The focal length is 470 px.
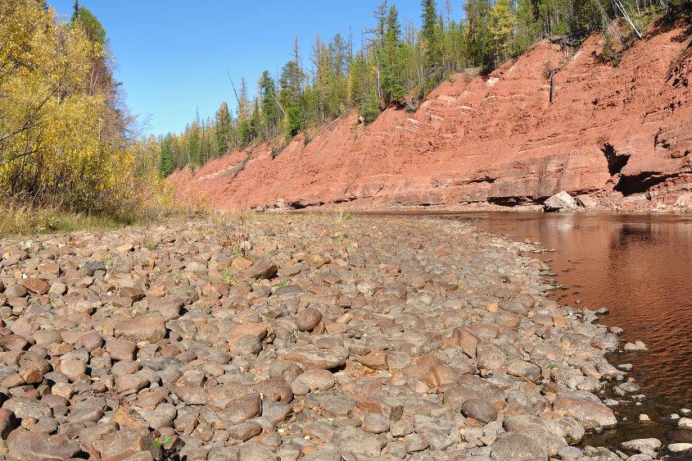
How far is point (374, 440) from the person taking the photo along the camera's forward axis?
351 centimetres

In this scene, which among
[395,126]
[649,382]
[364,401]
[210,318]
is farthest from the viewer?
[395,126]

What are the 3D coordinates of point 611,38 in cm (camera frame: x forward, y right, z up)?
(4028, 2256, 1625)

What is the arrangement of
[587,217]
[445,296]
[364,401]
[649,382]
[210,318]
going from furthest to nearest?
[587,217] > [445,296] > [210,318] > [649,382] > [364,401]

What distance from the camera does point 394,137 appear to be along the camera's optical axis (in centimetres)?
5281

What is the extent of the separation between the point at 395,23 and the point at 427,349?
7153cm

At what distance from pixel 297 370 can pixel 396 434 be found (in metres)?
1.21

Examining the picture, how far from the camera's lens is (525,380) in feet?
15.4

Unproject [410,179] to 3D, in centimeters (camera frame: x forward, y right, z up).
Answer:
(4685, 641, 506)

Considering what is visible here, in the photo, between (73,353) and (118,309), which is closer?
(73,353)

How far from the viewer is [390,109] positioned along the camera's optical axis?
185 feet

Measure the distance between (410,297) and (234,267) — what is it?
277 centimetres

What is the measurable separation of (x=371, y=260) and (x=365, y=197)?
134 ft

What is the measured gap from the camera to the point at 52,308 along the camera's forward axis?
5.43 meters

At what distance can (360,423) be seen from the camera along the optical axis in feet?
12.3

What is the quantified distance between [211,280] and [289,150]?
63735 mm

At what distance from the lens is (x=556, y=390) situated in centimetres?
446

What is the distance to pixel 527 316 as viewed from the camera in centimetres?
677

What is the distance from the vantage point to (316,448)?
343cm

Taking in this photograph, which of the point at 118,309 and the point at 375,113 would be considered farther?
the point at 375,113

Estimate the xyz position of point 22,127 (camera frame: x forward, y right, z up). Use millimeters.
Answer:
(10593, -7194, 2283)

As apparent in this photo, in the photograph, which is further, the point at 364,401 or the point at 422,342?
the point at 422,342

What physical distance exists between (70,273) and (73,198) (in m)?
8.28
